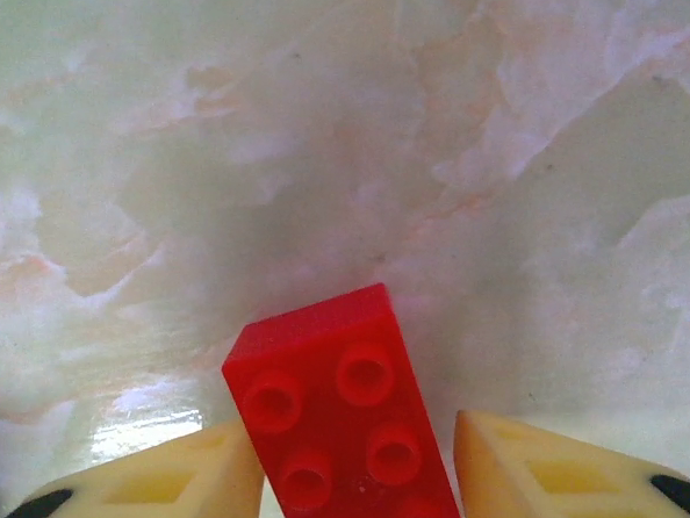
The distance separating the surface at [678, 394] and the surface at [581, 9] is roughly eight centimetres.
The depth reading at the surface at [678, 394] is ten centimetres.
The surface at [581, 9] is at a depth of eight centimetres.
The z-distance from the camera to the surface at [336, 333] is seven centimetres.
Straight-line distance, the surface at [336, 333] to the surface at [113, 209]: five centimetres.
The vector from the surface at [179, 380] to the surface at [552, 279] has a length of eight centimetres.
